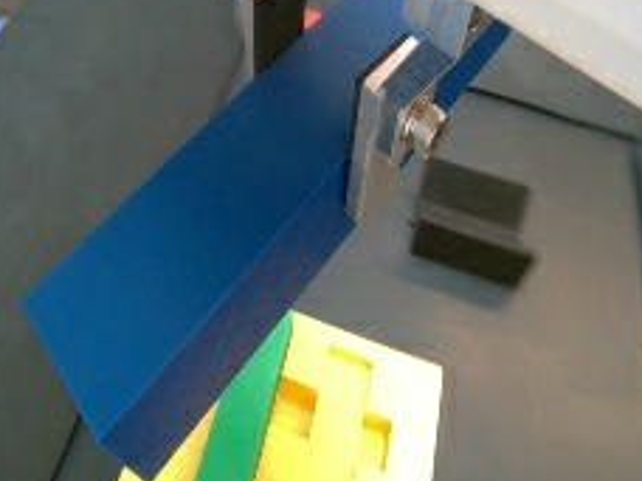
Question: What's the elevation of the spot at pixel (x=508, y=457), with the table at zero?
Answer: Approximately 0 mm.

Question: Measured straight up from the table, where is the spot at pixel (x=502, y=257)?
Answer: Approximately 35 mm.

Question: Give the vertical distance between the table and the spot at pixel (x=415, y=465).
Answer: Approximately 53 mm.

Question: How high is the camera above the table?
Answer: Approximately 411 mm.

